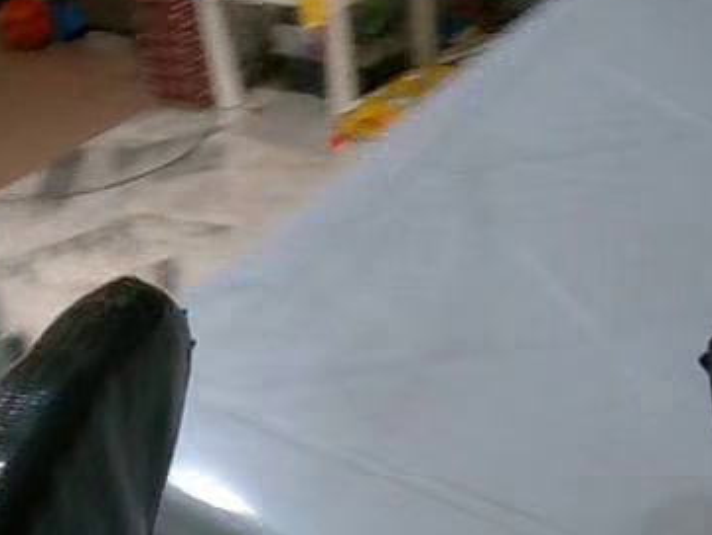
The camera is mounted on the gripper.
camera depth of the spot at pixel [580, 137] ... 12.6 inches
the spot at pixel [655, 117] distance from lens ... 13.1 inches
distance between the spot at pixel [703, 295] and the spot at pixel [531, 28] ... 9.1 inches
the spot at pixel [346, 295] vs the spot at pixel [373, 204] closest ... the spot at pixel [346, 295]
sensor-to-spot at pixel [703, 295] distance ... 9.2 inches
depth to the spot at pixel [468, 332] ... 8.9 inches
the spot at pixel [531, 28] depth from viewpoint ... 16.7 inches
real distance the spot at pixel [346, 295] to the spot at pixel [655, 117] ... 6.7 inches
